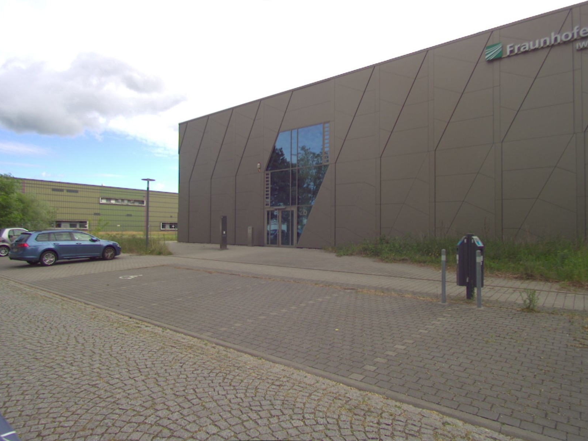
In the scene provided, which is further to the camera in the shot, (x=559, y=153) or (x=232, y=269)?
(x=559, y=153)

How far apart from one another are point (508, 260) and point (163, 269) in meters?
12.0

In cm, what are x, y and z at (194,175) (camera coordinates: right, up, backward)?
(-808, 354, -2919)

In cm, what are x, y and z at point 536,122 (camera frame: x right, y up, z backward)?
(994, 391, -1577)

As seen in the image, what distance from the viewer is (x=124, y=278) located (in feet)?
38.3

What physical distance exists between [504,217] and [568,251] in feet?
13.1

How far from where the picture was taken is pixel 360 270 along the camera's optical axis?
1315 cm

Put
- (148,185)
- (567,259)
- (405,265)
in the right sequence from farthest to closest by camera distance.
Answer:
(148,185) > (405,265) > (567,259)

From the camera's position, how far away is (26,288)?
10.0 m

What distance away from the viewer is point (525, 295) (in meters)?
8.69

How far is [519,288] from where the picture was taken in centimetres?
969

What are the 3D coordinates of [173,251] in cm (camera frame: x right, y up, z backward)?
(-771, -195, -2297)

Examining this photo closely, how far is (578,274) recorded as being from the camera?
9977 millimetres

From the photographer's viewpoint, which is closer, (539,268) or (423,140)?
(539,268)

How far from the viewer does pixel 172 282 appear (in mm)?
10800

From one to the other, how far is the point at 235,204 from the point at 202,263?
432 inches

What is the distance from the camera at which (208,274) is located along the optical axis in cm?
1253

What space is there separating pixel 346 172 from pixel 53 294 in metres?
15.7

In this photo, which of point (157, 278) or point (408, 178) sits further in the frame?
point (408, 178)

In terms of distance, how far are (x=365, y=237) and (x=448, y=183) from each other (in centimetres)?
489

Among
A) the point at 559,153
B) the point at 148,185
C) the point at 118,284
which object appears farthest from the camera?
the point at 148,185

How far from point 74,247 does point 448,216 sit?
17.0m

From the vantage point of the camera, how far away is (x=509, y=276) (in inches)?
443
